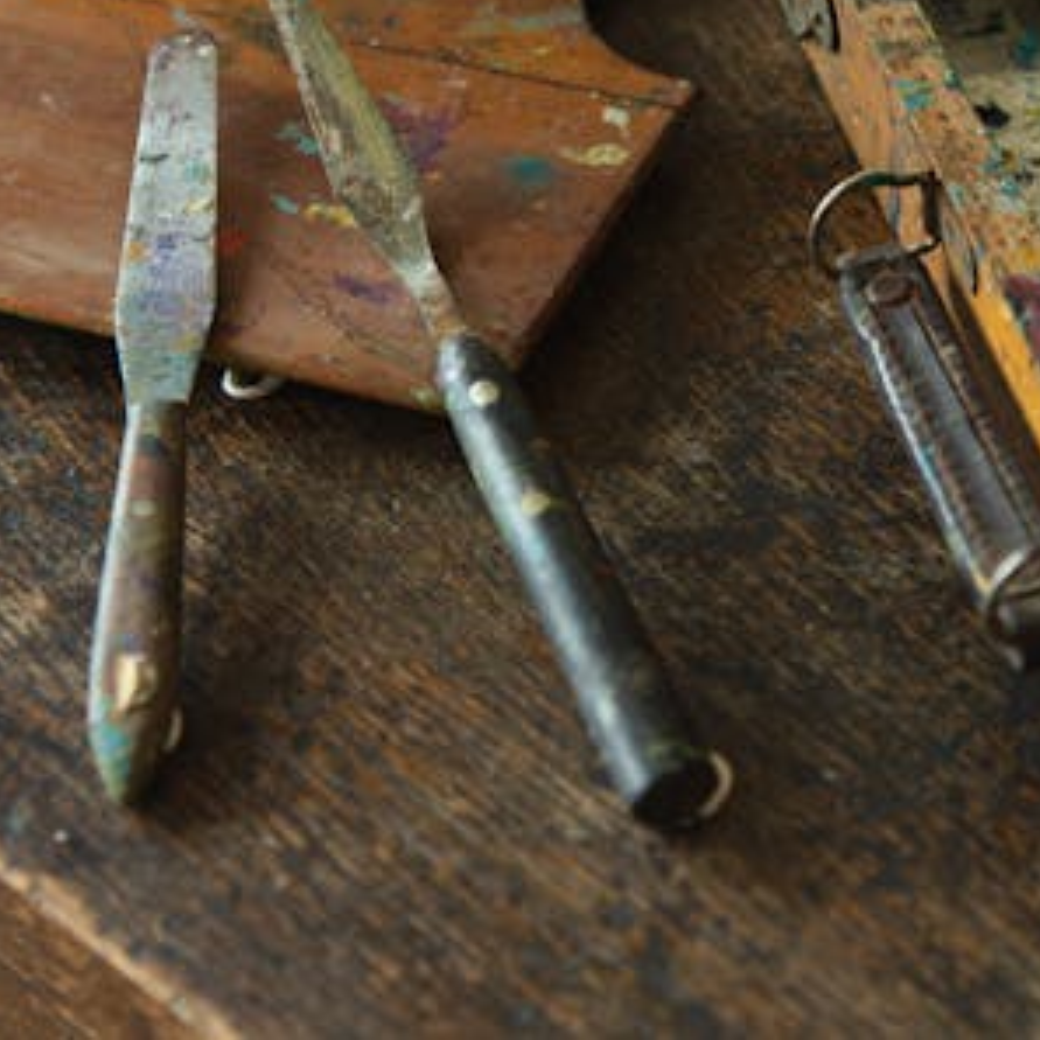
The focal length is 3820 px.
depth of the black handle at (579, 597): 29.2 inches
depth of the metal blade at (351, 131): 32.7 inches
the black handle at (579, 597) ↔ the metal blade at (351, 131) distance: 5.5 inches
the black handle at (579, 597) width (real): 0.7 inches
